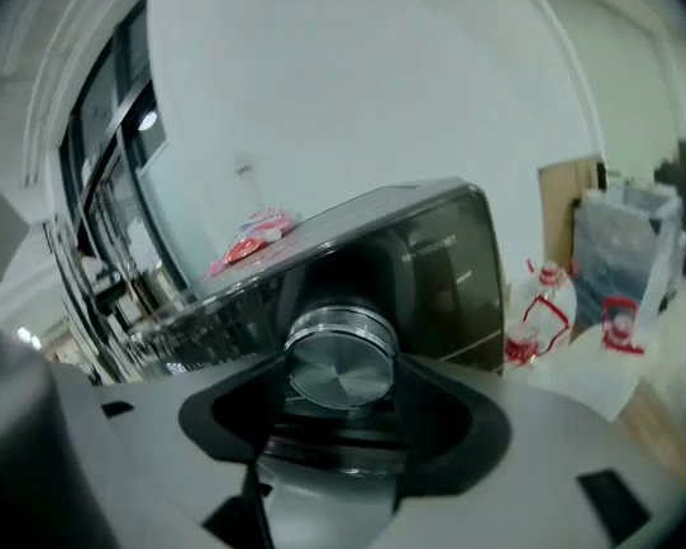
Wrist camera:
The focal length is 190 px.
**Which sits in front relative to the camera, the spot at (x=348, y=318) or the spot at (x=511, y=232)? Reply in plain English.**
The spot at (x=348, y=318) sits closer.

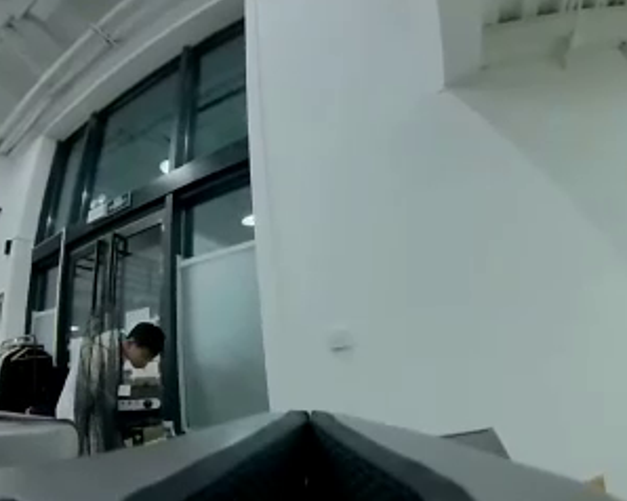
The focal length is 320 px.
**Which sits in front relative to the camera, the spot at (x=41, y=205) or the spot at (x=196, y=106)? Reply in plain English.**
The spot at (x=196, y=106) sits closer.

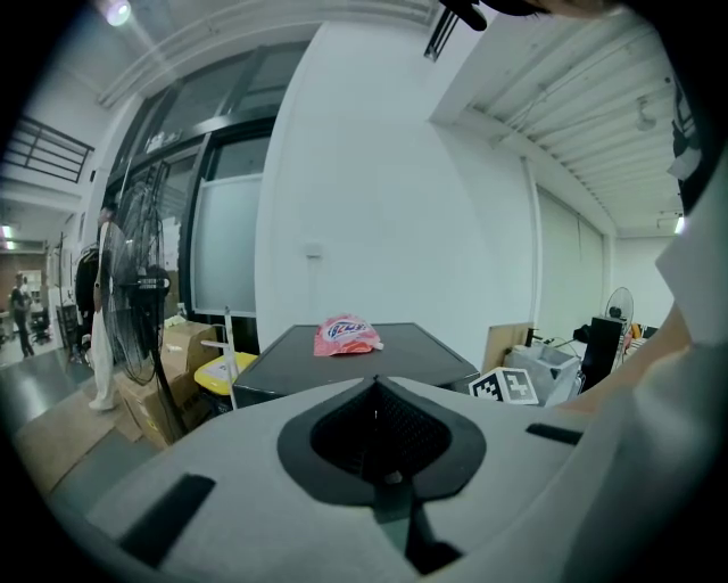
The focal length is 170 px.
**Which sits in front relative to the camera, the spot at (x=349, y=215) or the spot at (x=524, y=278)? Reply in plain English.**
The spot at (x=349, y=215) sits closer.

